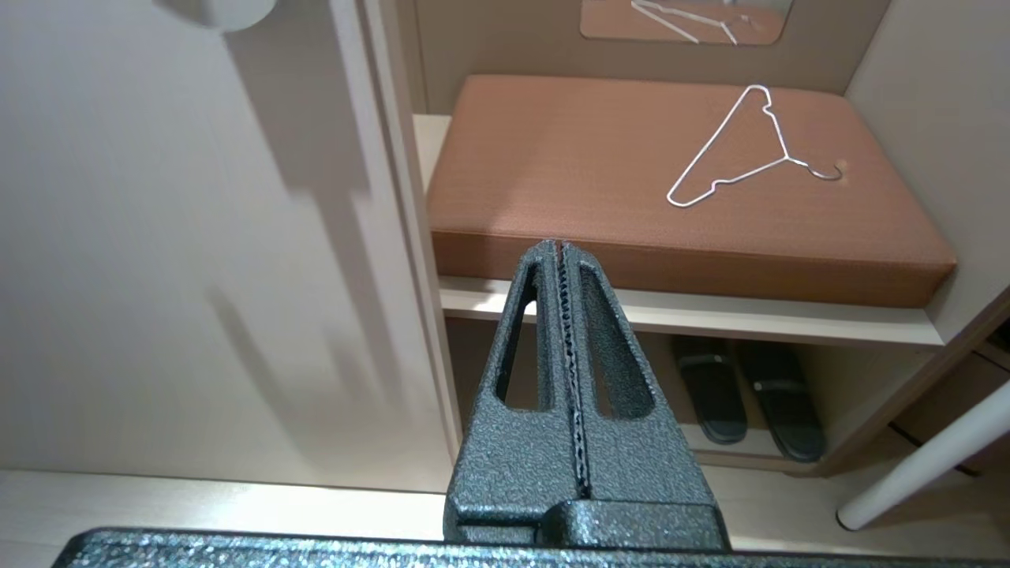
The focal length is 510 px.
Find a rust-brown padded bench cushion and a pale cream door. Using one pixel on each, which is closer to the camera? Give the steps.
Rust-brown padded bench cushion: pixel (592, 158), depth ≈ 76.3 cm
Pale cream door: pixel (158, 276), depth ≈ 53.4 cm
Compare the depths: 53.4 < 76.3
Answer: pale cream door
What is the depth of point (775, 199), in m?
0.698
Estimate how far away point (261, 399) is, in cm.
71.2
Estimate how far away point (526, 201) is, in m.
0.700
